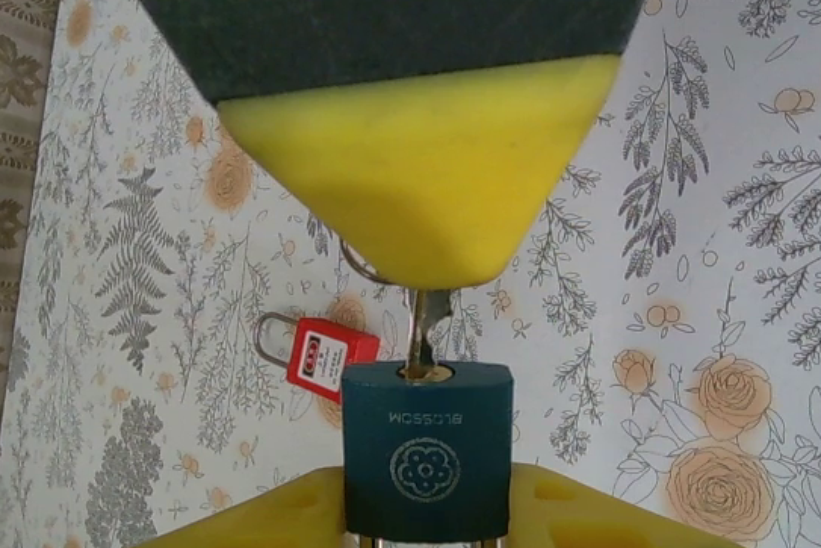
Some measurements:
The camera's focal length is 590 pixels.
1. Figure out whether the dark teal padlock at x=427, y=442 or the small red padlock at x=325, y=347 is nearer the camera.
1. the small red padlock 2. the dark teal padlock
2
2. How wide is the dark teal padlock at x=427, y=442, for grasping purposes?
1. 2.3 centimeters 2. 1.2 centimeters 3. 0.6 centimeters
1
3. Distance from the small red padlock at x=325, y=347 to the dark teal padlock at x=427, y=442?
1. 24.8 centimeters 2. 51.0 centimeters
1
